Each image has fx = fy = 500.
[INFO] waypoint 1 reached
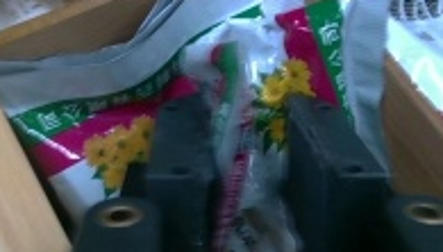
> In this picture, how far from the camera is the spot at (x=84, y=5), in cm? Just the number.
9.0
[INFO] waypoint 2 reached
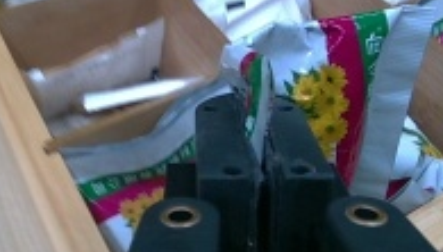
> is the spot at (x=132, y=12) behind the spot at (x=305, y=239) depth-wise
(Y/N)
Y
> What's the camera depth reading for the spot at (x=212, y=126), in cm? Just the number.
9.4
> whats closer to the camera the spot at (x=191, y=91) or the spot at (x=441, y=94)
spot at (x=191, y=91)
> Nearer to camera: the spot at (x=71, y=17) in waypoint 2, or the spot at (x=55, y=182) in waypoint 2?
spot at (x=55, y=182) in waypoint 2
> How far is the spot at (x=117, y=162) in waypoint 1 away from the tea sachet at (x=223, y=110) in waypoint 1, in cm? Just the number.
2.8
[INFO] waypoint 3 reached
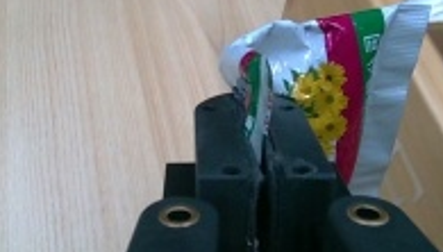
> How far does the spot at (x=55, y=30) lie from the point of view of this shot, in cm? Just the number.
24.6
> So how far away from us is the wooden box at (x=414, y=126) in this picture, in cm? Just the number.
14.9
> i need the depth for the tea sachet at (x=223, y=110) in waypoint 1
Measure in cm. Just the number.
8.3
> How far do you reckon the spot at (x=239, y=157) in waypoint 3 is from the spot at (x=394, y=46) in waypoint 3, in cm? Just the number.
5.1
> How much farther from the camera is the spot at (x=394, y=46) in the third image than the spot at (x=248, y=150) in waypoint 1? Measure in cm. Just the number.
2.4
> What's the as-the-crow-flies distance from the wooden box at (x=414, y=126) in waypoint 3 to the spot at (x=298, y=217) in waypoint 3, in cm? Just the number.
8.7
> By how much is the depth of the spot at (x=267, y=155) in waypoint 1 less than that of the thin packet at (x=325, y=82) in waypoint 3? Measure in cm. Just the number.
2.6
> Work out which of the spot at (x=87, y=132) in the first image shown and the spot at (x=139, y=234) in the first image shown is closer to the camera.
spot at (x=139, y=234) in the first image shown
